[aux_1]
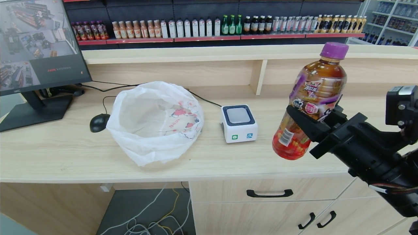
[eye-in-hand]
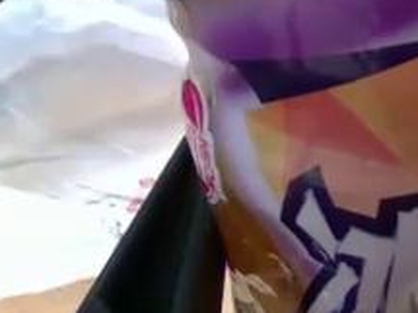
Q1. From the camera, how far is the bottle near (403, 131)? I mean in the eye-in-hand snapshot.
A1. ~6.6 cm

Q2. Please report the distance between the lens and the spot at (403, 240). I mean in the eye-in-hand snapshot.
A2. ~7.3 cm

